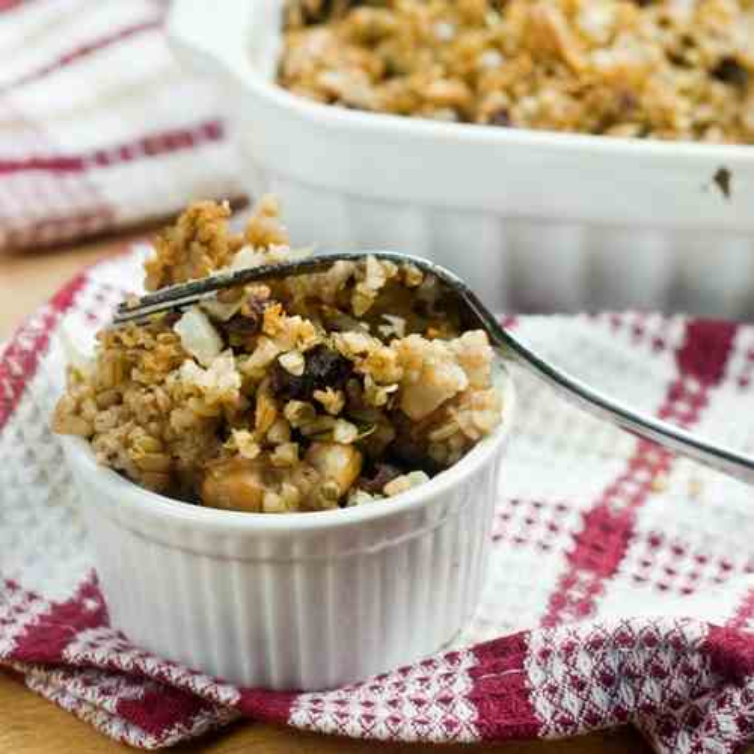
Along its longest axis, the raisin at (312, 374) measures 16 mm.
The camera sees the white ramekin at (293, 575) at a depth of 457 mm.
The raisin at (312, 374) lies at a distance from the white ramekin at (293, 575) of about 40 mm.
